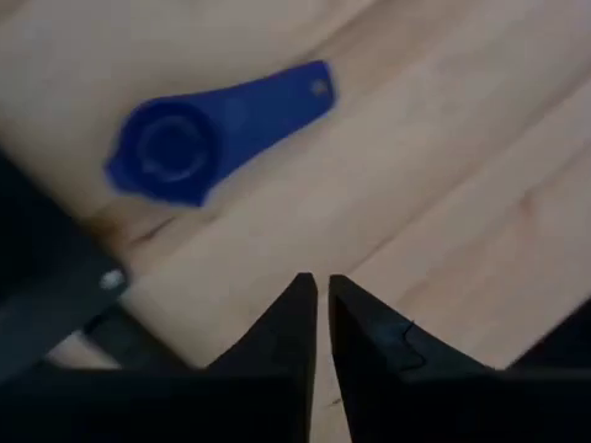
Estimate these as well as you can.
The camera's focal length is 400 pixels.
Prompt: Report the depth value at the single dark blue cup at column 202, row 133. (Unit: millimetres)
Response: 205 mm.

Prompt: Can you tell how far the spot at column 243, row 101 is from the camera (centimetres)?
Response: 20.4 cm.

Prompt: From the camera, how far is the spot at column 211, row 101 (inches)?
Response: 7.8 in.

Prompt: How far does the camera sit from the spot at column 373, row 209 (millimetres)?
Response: 273 mm.

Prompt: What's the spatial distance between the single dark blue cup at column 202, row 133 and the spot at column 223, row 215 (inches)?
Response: 2.2 in.

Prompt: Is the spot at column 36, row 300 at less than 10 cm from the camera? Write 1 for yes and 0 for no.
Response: 0

